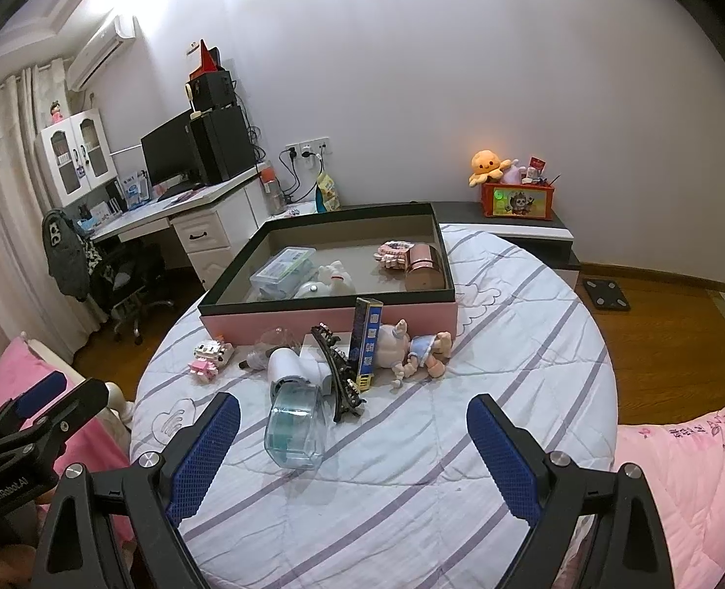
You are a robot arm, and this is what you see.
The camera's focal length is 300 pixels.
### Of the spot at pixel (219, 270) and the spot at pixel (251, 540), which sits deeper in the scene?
the spot at pixel (219, 270)

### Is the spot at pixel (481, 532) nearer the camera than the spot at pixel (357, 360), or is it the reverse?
the spot at pixel (481, 532)

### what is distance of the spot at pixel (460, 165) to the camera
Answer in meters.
1.311 meters

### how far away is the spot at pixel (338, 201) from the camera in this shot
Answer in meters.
1.497 meters

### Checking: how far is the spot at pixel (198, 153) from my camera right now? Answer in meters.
1.168 meters

